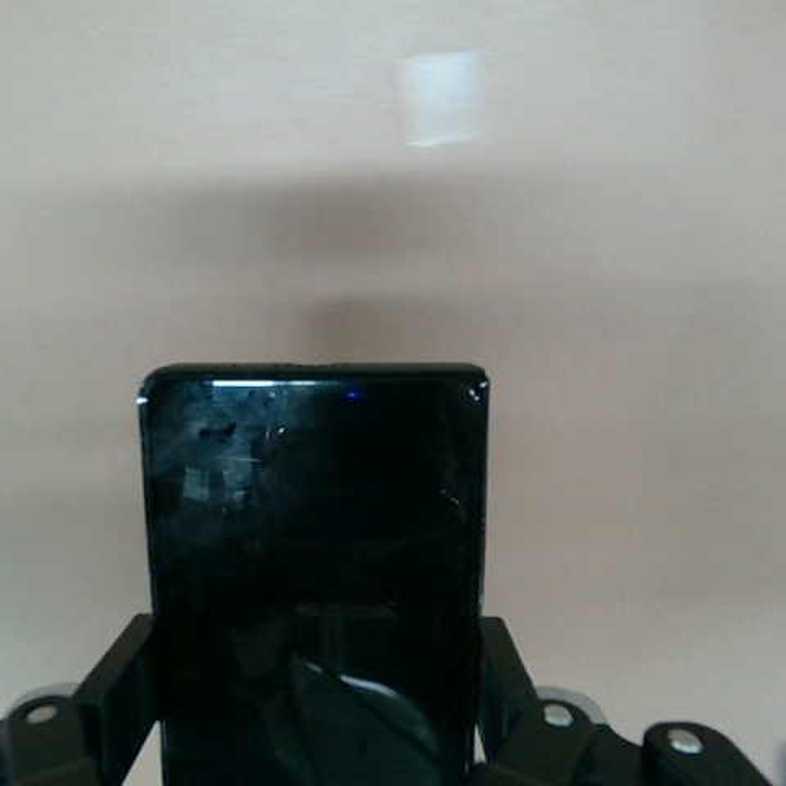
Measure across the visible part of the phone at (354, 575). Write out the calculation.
Physical span ≈ 6.9 cm
Endpoints: (151, 575), (482, 575)
Span in the image = 482 − 151 = 331 px
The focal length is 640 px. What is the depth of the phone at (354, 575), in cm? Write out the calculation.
Distance = focal length × physical span ÷ span in the image = 640 × 6.9 ÷ 331 = 13.3 cm
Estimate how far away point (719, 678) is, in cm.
35.2
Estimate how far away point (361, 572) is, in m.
0.13
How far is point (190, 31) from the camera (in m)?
0.22
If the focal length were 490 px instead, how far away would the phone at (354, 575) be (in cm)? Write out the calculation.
Distance = focal length × physical span ÷ span in the image = 490 × 6.9 ÷ 331 = 10.2 cm
